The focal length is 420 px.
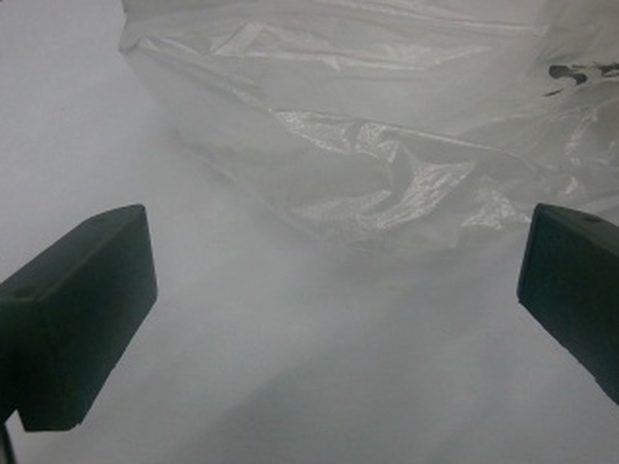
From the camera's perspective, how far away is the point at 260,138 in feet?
0.43

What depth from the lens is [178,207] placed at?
0.17 metres

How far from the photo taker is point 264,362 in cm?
12.6

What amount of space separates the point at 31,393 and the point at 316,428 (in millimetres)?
72

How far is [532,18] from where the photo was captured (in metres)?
0.12

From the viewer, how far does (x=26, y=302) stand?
0.06m

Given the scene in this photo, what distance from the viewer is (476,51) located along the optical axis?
13.1cm

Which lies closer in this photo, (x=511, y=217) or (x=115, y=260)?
(x=115, y=260)

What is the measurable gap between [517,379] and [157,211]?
0.14m

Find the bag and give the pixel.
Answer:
(401, 124)

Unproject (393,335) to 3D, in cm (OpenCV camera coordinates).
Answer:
(2.6, 3.2, 13.0)

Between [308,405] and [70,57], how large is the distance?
11.06 inches

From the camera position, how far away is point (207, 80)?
0.449 feet

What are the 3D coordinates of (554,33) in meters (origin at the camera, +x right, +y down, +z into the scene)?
(0.074, -0.060, 0.126)

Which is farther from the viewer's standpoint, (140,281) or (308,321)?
(308,321)

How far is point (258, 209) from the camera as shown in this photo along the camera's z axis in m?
0.17

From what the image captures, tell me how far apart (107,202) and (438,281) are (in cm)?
13.8

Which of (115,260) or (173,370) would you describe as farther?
(173,370)
